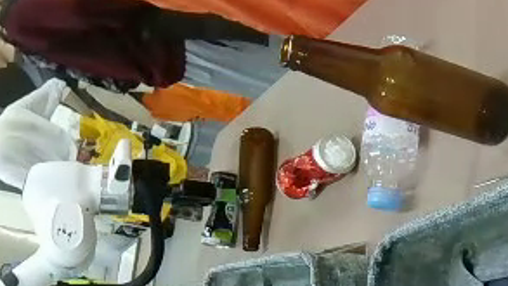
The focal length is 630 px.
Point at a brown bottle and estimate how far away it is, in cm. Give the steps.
Location: (410, 85)
Opposite edges: (388, 115), (409, 49)
Span in pixels = √((409 − 388)² + (115 − 49)²) = 69 px
Actual span ≈ 5.1 cm
Depth = focal length × actual span ÷ span in pixels = 630 × 5.1 ÷ 69 = 46.6 cm
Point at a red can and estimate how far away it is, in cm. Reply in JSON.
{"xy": [328, 160], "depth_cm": 69.2}
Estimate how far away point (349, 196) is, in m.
0.71
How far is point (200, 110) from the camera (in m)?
2.77
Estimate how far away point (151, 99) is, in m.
2.76
